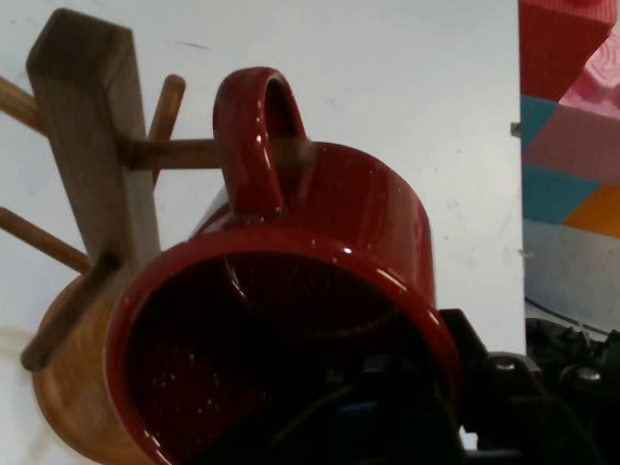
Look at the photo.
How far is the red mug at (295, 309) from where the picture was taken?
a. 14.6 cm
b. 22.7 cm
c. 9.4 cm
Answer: b
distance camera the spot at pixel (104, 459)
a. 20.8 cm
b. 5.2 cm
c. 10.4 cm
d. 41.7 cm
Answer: d
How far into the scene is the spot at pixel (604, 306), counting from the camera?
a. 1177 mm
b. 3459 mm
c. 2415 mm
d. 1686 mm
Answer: a
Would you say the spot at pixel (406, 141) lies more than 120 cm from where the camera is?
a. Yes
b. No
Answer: b
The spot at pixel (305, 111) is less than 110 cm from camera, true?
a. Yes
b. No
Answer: a
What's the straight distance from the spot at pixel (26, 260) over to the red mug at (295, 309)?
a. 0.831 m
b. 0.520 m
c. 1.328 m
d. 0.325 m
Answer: d
